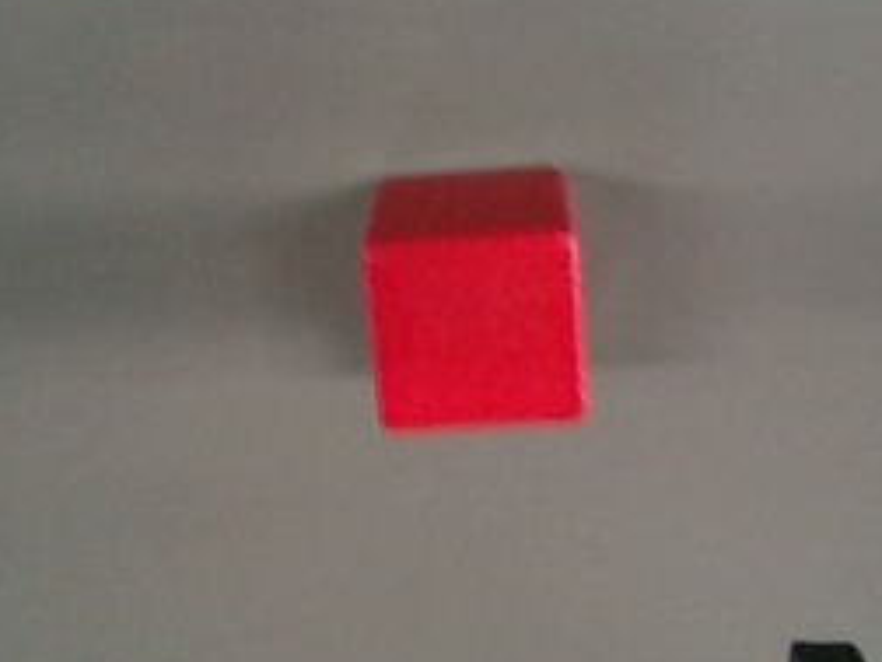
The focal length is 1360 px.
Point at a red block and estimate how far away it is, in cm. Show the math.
Position in the image: (474, 250)
Endpoints: (466, 172), (481, 424)
Span in the image = √((481 - 466)² + (424 - 172)²) = 252 px
Actual span ≈ 6.3 cm
Distance from the camera = focal length · actual span / span in the image = 1360 · 6.3 / 252 = 34.0 cm
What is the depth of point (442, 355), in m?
0.32
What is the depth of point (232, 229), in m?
0.36
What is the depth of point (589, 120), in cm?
34.9
